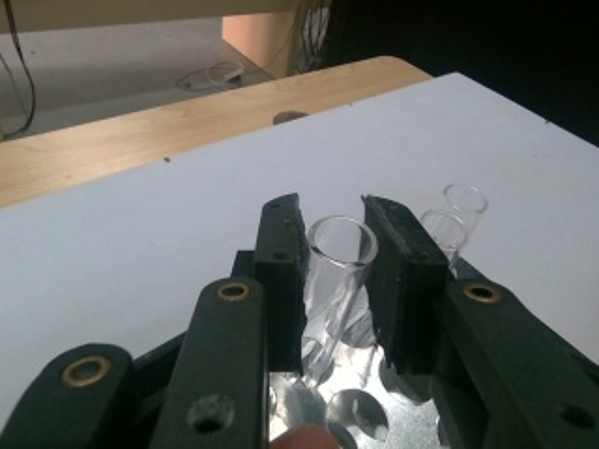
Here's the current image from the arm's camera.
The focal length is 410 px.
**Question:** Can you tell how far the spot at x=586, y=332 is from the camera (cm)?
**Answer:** 25 cm

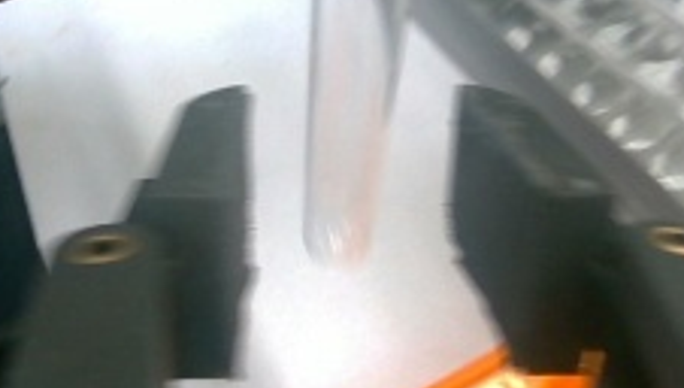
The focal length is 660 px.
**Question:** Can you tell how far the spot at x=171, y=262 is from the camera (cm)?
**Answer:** 8 cm

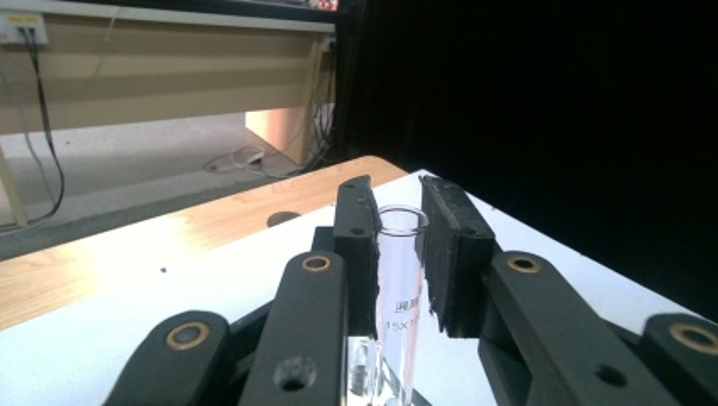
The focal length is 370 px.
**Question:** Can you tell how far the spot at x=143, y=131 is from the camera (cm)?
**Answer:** 200 cm

